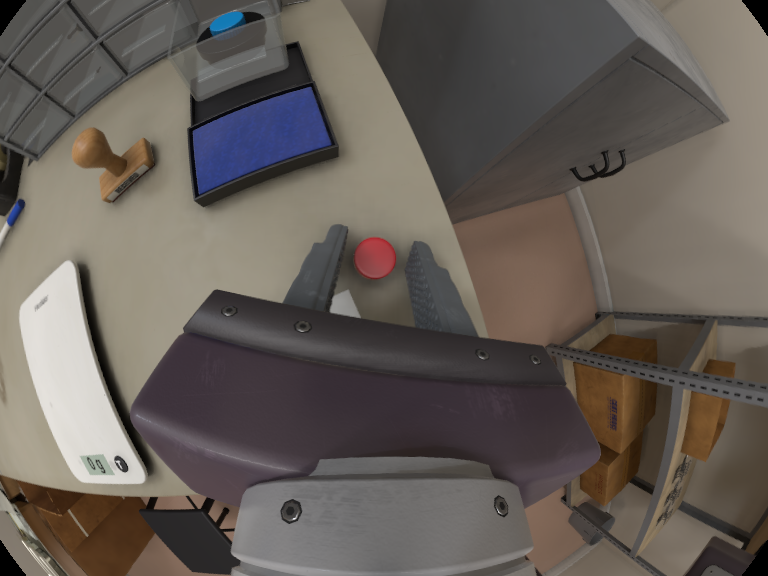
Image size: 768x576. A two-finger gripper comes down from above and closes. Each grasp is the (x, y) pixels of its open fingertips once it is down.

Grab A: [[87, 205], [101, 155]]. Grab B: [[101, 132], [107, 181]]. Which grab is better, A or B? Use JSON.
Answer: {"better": "B", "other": "finger_hits_object"}

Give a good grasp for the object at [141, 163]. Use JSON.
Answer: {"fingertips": [[83, 190], [122, 122]]}

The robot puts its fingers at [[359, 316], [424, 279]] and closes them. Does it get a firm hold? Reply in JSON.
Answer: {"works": false, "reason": "misses"}

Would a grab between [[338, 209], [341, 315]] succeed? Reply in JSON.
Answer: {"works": false, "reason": "misses"}

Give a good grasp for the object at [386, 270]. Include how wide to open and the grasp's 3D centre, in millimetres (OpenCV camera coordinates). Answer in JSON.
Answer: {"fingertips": [[346, 235], [401, 283]], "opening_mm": 50, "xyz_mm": [-7, -19, 189]}

